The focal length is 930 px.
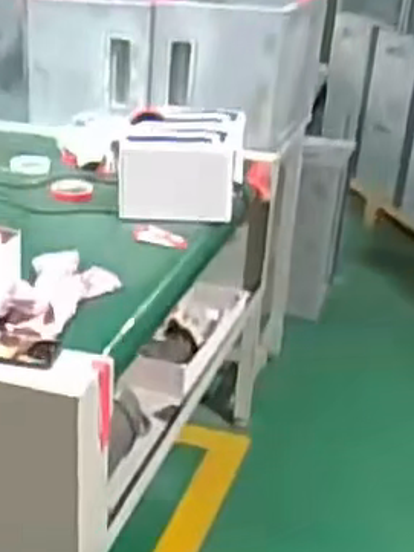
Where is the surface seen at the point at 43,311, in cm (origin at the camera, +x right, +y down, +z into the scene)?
(-23.5, 5.0, 133.4)

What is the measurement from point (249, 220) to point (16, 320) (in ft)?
3.123

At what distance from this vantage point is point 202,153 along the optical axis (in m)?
1.741

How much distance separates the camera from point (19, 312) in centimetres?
134.8

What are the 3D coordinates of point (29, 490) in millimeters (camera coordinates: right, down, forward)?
(-244, 295, 1251)

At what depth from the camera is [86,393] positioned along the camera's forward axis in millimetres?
1187

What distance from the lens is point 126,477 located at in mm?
1593

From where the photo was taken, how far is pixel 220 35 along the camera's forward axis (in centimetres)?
216.8

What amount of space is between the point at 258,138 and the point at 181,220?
53.8cm

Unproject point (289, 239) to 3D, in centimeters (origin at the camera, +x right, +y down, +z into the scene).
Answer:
(23.1, -9.9, 274.7)

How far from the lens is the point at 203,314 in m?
2.041

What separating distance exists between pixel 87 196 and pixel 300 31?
0.693m

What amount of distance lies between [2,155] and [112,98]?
32.1 centimetres

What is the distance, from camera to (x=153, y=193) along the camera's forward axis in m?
1.763

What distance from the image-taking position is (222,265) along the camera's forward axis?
2.236 meters

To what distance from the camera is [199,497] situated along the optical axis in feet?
6.824

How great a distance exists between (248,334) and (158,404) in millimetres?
666
